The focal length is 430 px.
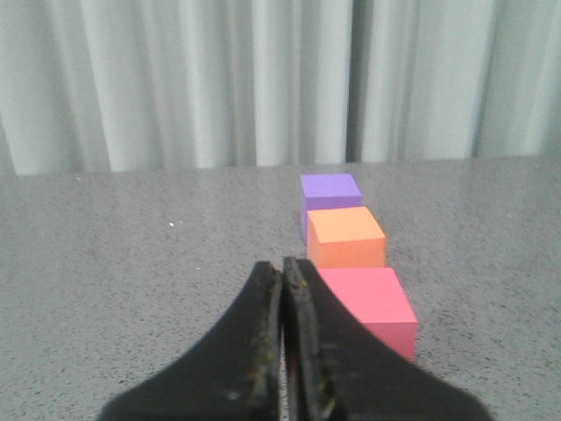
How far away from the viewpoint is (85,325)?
0.37 m

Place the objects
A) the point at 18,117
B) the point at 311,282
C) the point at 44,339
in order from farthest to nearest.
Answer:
the point at 18,117 > the point at 44,339 > the point at 311,282

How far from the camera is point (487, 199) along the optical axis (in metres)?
0.58

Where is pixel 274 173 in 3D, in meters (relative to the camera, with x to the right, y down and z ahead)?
(-0.010, -0.028, 0.676)

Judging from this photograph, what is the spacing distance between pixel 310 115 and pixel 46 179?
16.69 inches

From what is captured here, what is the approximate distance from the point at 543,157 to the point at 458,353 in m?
0.51

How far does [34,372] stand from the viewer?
32.6 centimetres

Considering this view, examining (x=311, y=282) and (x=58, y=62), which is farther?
(x=58, y=62)

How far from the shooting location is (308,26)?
2.111ft

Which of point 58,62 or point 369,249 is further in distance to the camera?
point 58,62

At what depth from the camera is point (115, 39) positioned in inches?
24.47

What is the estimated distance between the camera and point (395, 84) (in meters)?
0.68

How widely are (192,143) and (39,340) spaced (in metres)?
0.41

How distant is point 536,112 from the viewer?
704 mm

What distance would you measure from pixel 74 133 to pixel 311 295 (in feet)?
2.33

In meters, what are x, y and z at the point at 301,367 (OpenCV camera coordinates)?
(0.004, 0.035, 0.085)

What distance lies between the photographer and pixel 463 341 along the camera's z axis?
0.35m

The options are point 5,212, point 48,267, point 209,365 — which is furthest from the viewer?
point 5,212

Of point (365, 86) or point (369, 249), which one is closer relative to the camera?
point (369, 249)

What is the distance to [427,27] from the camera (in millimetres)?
664

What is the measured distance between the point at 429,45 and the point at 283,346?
0.66m

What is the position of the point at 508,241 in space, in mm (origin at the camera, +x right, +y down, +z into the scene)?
(253, 56, 482)

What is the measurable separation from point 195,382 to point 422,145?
28.89 inches
